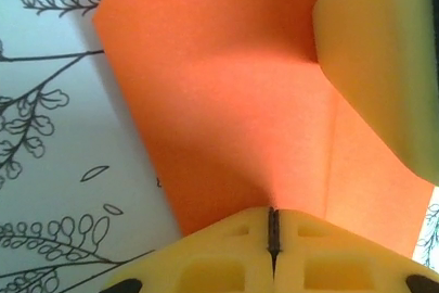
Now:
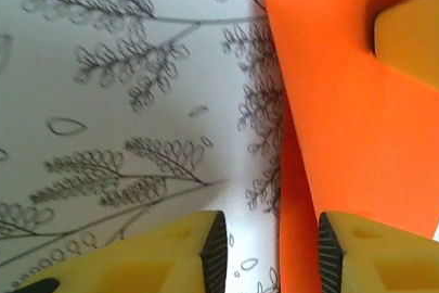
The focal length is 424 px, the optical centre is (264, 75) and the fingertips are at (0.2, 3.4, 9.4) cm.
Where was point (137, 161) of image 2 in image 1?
[7, 254]
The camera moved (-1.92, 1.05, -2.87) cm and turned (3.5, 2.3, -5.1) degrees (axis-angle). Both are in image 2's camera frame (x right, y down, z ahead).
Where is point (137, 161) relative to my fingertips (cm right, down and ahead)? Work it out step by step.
Match in image 1: (7, 254)
Lens distortion: small
Corrected for the turn = (7, 254) rotated by (-3.5, -2.3, 5.1) degrees = (-41, 265)
Shift in x = -41 − 137 = -178 px
Pixels from centre = -41 − 264 = -305 px
Depth = (focal length × move right − pixels from centre × move ahead) / shift = (424 × (-1.92) − (-305) × (-2.87)) / (-178) = (-814.08 − 875.35) / (-178) = -1689.43 / (-178) = 9.5 cm
Right of the camera = (x − centre x) × depth / focal length = (137 − 264) × 9.5 / 424 = -2.8 cm
Down from the camera = (y − centre y) × depth / focal length = (161 − 75) × 9.5 / 424 = 1.9 cm
From the fingertips = (right, down, depth) − fingertips = (-2.8, 1.9, 9.5) − (0.2, 3.4, 9.4) = (-3.0, -1.5, 0.1) cm
Between the fingers? maybe
